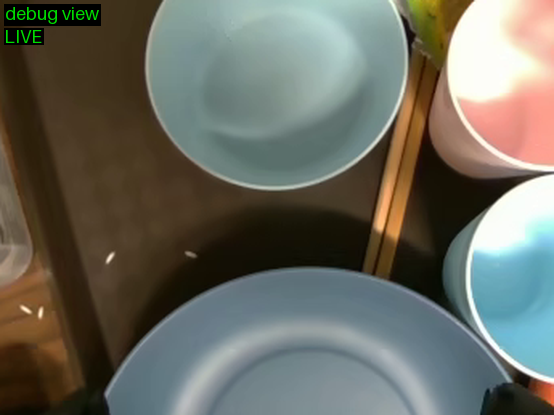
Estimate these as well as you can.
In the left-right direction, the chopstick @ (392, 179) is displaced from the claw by 50 millimetres to the right.
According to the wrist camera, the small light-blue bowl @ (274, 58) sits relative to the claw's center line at 31 millimetres up.
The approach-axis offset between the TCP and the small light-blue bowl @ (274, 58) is 223 millimetres.
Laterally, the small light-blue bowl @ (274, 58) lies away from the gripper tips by 13 millimetres to the left.
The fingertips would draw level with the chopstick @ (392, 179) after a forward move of 187 millimetres.
